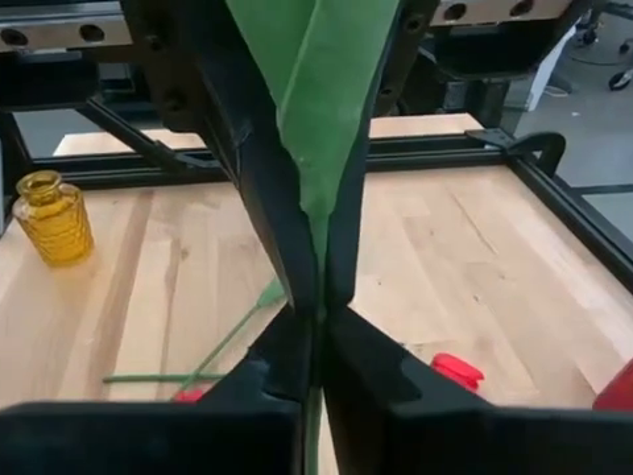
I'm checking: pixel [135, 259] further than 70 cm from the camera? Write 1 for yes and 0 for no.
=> 0
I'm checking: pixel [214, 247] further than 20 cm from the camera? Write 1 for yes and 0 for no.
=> 1
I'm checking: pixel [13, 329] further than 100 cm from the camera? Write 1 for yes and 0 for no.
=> 0
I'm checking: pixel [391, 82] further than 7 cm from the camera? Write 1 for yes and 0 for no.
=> 1
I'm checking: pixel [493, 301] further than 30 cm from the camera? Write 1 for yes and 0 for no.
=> 1
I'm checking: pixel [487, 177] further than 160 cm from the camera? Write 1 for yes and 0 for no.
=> 0
